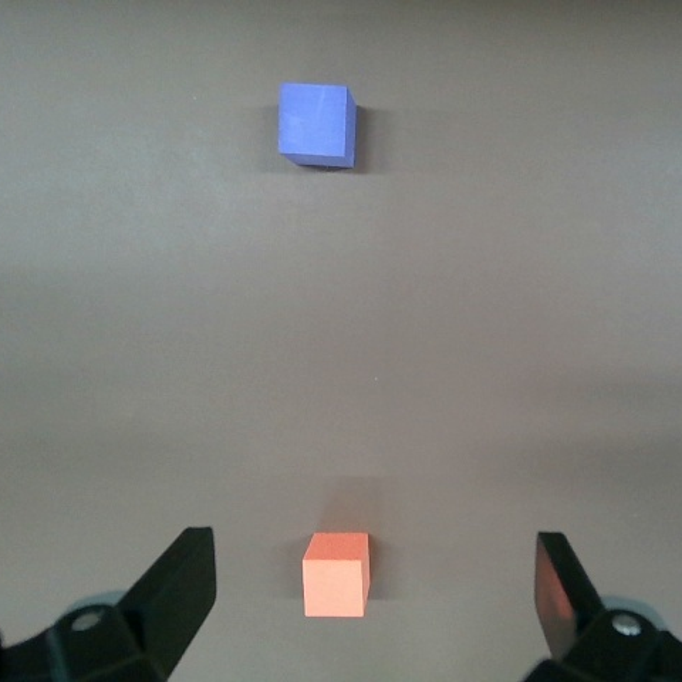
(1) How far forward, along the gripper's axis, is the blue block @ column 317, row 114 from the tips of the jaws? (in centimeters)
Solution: 34.7 centimeters
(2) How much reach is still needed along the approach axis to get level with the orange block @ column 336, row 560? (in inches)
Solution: 14.7 inches
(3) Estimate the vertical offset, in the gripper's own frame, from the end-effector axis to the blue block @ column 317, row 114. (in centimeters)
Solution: 22.3 centimeters up
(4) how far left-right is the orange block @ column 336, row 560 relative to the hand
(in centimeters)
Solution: 6.8 centimeters to the left
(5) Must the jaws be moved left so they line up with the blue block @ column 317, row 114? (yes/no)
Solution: Yes
